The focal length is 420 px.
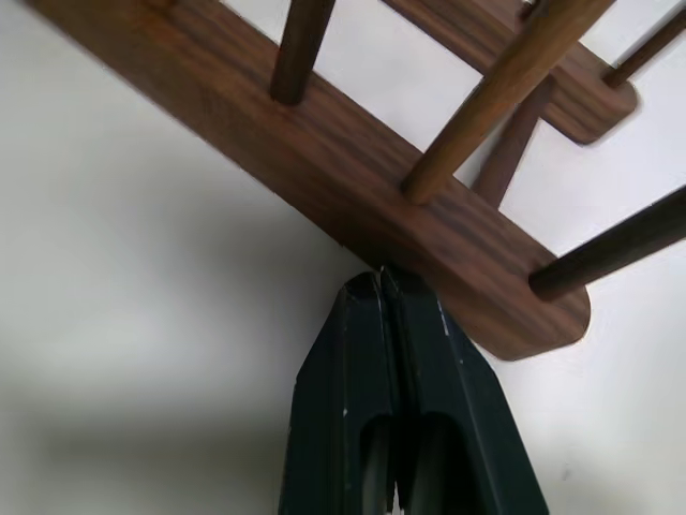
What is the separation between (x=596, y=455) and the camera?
10.9 cm

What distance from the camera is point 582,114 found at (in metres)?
0.156

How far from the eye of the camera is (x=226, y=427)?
8.6cm

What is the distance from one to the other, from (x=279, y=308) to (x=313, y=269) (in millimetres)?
13

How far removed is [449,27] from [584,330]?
0.406ft

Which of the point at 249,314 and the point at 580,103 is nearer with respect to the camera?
the point at 249,314

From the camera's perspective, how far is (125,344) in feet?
0.285

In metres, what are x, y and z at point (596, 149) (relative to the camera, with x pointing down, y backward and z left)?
(-0.044, -0.174, -0.107)

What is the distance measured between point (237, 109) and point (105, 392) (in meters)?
0.063

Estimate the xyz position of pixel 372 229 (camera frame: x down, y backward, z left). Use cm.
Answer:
(-0.6, -9.5, -0.8)

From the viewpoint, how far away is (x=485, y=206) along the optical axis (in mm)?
101

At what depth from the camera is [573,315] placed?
0.319 feet

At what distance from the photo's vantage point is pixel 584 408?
0.374 ft

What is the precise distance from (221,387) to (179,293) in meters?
0.023

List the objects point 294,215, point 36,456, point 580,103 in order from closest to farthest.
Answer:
1. point 36,456
2. point 294,215
3. point 580,103

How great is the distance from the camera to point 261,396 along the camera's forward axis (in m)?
0.090

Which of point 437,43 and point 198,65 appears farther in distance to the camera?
point 437,43

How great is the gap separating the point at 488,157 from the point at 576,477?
93mm

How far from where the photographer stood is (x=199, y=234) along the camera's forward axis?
100 mm

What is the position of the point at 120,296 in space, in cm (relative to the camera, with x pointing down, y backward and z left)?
(0.8, -9.0, 4.7)

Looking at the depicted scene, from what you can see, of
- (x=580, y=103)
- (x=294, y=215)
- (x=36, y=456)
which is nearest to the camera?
(x=36, y=456)

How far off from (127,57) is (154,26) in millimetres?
14

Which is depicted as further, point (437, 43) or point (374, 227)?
point (437, 43)
